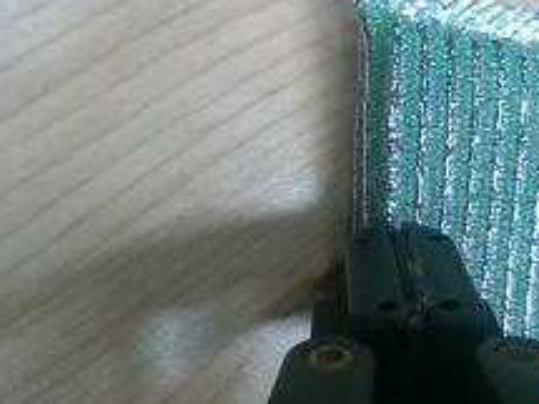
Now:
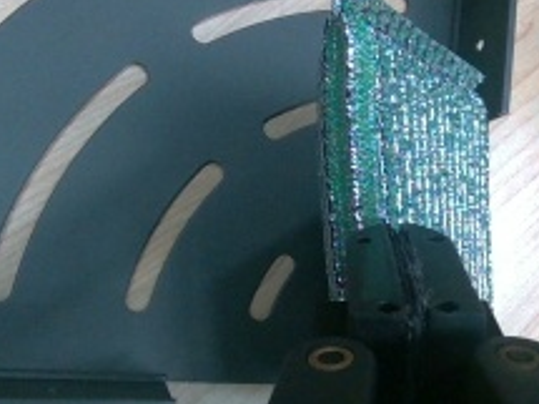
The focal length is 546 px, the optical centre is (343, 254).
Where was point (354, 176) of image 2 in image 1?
moved
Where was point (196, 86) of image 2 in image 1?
out of view
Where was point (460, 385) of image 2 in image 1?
on the gripper
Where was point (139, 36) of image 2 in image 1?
out of view
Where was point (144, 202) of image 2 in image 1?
out of view
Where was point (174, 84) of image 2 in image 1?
out of view
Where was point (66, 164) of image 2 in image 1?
out of view
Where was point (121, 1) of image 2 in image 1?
out of view
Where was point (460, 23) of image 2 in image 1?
out of view
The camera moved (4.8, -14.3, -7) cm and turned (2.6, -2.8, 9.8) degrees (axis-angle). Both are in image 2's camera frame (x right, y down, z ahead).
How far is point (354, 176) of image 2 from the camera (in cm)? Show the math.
Match in image 1: it moved, so can't triangulate
Depth by eye: about 11.5 cm
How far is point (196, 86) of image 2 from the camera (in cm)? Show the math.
Match in image 1: out of view, so can't triangulate
Depth by eye: about 18.7 cm
